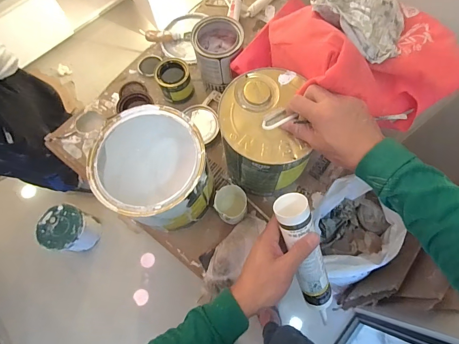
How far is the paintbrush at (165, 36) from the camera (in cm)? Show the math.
Edge pixels: (140, 33), (191, 34)
Actual size parallel to the image plane ~ 12.5 cm
Size in pixels = sqrt((191 - 140)**2 + (34 - 33)**2) = 51 px
Focal length ~ 310 px
Distance = focal length * actual size / size in pixels = 310 * 12.5 / 51 = 76.0 cm
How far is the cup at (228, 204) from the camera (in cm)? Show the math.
Edge pixels: (230, 184), (231, 224)
Actual size parallel to the image plane ~ 7.5 cm
Size in pixels = sqrt((231 - 230)**2 + (224 - 184)**2) = 40 px
Distance = focal length * actual size / size in pixels = 310 * 7.5 / 40 = 58.1 cm
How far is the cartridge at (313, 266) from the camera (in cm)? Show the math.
Edge pixels: (282, 194), (325, 324)
Actual size parallel to the image plane ~ 20.9 cm
Size in pixels = sqrt((325 - 282)**2 + (324 - 194)**2) = 137 px
Distance = focal length * actual size / size in pixels = 310 * 20.9 / 137 = 47.3 cm
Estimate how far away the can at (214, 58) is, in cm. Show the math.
Edge pixels: (219, 16), (220, 92)
Actual size parallel to the image plane ~ 16.5 cm
Size in pixels = sqrt((220 - 219)**2 + (92 - 16)**2) = 76 px
Distance = focal length * actual size / size in pixels = 310 * 16.5 / 76 = 67.3 cm
